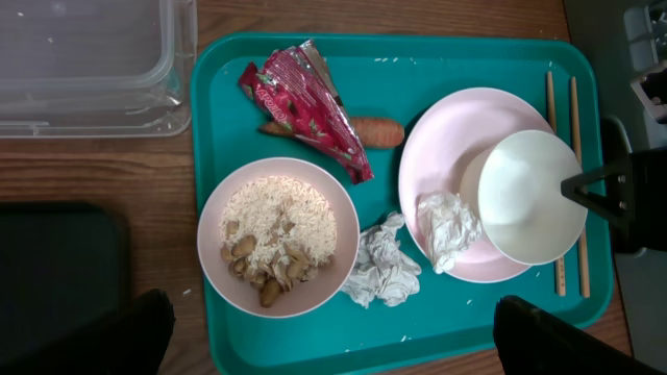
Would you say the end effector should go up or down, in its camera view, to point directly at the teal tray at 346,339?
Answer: Down.
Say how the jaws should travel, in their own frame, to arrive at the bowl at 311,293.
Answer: Left 1.8 centimeters, down 12.2 centimeters and forward 13.5 centimeters.
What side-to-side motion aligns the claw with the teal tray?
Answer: Right 1.1 centimeters.
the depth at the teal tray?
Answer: 30.9 centimeters.
